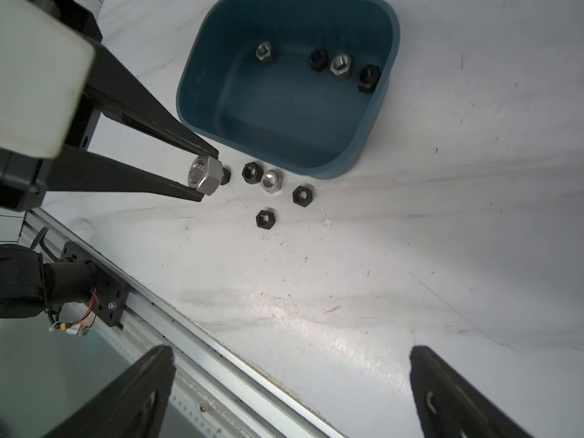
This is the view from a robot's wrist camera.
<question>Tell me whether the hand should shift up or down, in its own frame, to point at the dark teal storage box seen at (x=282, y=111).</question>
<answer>You'd move up.</answer>
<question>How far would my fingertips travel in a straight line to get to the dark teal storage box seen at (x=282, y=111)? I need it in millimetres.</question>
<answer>284mm from the fingertips.</answer>
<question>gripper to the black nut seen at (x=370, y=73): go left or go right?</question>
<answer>Right!</answer>
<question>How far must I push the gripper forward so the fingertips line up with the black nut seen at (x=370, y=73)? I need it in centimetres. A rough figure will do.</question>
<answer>24cm or so.</answer>
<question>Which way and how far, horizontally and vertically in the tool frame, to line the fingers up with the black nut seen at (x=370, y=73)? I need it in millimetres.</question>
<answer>It's 83mm right and 101mm up.</answer>
